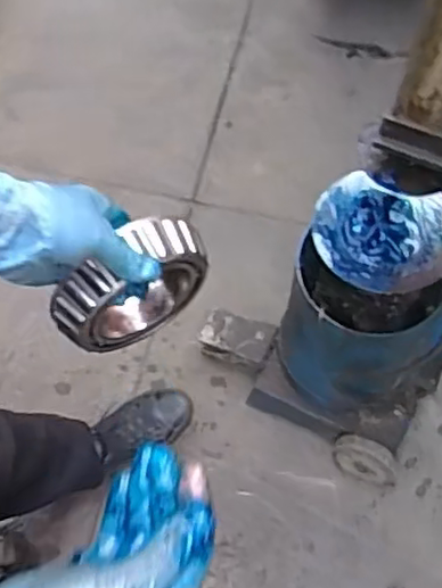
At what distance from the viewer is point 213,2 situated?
1797 millimetres

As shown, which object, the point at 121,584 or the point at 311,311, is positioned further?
the point at 311,311

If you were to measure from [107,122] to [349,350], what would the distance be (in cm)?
87.9

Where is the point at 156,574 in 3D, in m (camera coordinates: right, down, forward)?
(-0.031, 0.134, 0.341)

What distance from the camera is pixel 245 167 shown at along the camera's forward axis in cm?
156.9

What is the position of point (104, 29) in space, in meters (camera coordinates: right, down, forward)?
(-0.265, -0.597, 1.753)

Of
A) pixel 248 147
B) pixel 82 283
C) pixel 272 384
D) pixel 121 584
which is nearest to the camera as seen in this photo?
pixel 121 584

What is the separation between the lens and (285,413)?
124.2cm

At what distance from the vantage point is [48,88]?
65.59 inches

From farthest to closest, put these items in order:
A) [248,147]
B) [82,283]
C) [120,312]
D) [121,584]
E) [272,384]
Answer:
[248,147] > [272,384] > [120,312] > [82,283] > [121,584]

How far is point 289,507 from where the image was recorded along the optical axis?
1.218m

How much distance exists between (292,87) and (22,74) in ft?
1.943

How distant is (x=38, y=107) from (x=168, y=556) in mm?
1437

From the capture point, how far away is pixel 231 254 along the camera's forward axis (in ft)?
4.802

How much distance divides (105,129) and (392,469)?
0.940m

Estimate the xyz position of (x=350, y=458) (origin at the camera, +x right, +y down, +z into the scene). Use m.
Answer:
(0.213, 0.274, 1.199)

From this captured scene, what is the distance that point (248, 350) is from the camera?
1.253m

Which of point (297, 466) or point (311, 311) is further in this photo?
point (297, 466)

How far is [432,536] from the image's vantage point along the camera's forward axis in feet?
3.873

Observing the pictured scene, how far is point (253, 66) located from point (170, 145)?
0.921 ft

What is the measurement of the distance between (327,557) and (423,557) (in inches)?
6.05

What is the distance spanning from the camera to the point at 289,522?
1.206 metres

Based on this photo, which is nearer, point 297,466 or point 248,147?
point 297,466
